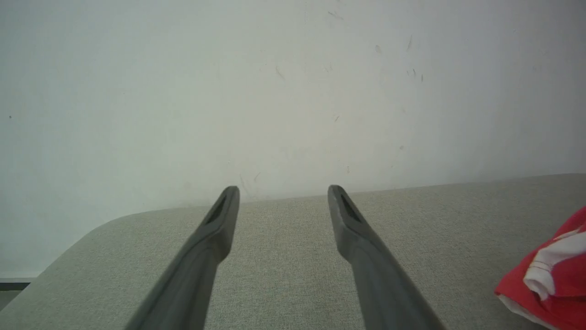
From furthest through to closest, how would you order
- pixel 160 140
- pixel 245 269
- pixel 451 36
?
pixel 160 140, pixel 451 36, pixel 245 269

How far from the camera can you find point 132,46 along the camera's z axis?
429mm

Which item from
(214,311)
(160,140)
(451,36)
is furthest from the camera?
(160,140)

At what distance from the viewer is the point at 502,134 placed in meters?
0.532

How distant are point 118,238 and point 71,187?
33.5cm

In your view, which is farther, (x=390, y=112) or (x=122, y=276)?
(x=390, y=112)

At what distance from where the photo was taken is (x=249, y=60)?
17.52 inches

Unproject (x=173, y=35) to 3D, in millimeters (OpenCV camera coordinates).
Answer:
(-228, -239, 423)

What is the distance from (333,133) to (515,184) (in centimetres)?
34.1

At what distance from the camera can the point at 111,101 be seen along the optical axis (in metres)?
0.473

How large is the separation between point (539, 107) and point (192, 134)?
83.1cm

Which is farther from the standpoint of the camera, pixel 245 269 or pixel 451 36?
pixel 451 36

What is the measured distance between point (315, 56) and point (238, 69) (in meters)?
0.157

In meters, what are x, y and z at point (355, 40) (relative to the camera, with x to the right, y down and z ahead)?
(0.125, -0.232, 0.432)

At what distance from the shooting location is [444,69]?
0.461 metres

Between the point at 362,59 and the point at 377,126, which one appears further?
the point at 377,126

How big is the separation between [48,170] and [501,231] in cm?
91.9

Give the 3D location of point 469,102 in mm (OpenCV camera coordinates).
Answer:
(405, -131, 497)

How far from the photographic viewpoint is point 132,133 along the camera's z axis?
1.675 feet

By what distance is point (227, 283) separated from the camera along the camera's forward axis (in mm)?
260

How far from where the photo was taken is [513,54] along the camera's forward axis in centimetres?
45.2

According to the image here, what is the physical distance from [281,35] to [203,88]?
192 mm

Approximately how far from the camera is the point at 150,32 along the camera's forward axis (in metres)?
0.419
